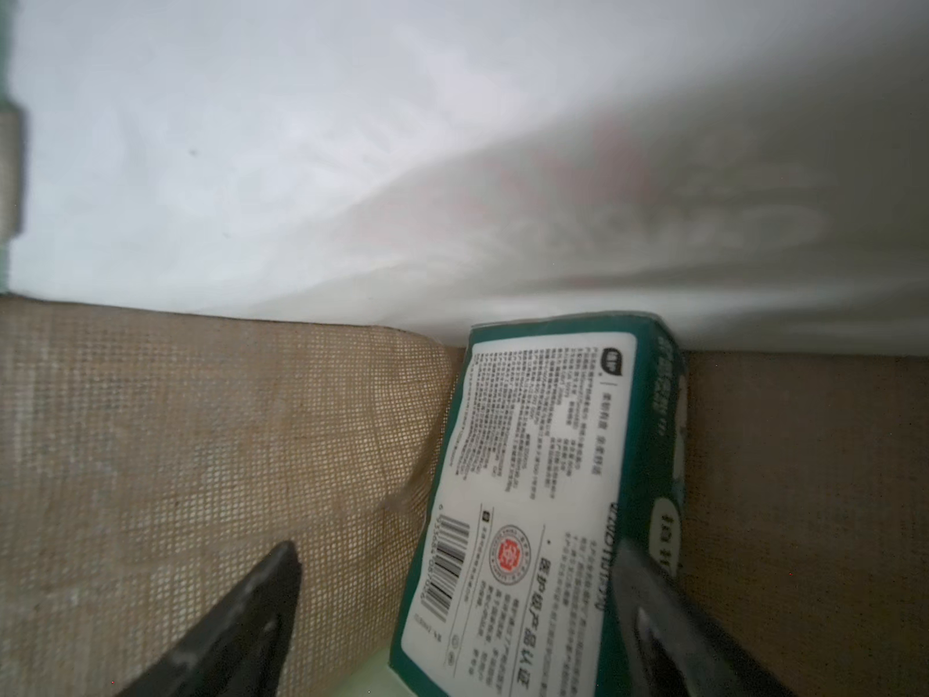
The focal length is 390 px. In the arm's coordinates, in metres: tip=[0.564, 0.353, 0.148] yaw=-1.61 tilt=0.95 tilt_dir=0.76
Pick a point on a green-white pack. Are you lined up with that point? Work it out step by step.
Green-white pack: at (562, 451)
Where the gripper would land if it went straight down: (560, 528)
Error right in the image ~ -0.001 m
Error up in the image ~ 0.022 m
Image right, in the arm's axes = (cos(yaw), sin(yaw)) = (cos(-1.61), sin(-1.61)) = (-0.039, -0.999)
Image up, in the arm's axes = (-sin(yaw), cos(yaw)) = (0.999, -0.039)
Move = error right * image right + error up * image up = -0.001 * (-0.039, -0.999) + 0.022 * (0.999, -0.039) = (0.022, 0.000) m
New position = tip + move = (0.564, 0.353) + (0.022, 0.000) = (0.586, 0.353) m
Length of the move = sqrt(0.022**2 + 0.000**2) = 0.022 m
Lined up (within 0.02 m)? 0.022 >= 0.02, so no
